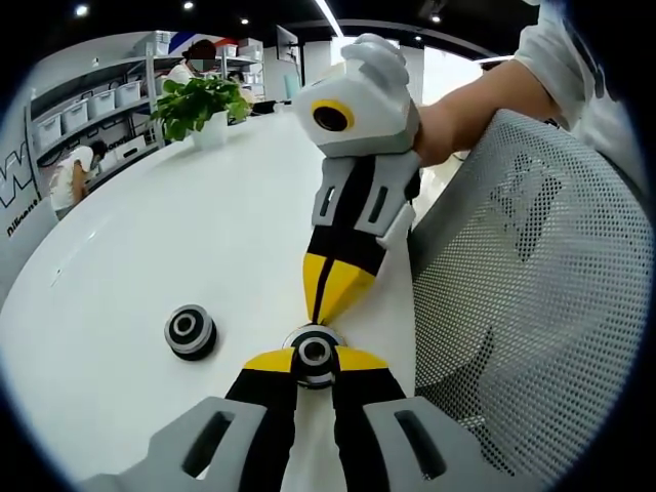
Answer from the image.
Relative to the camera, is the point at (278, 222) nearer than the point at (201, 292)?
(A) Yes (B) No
(B) No

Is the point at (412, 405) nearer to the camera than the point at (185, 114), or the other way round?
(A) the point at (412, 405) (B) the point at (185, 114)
(A) the point at (412, 405)

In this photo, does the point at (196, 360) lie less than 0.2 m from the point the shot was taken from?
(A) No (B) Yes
(B) Yes

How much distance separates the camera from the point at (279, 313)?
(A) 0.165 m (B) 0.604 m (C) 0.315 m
(A) 0.165 m

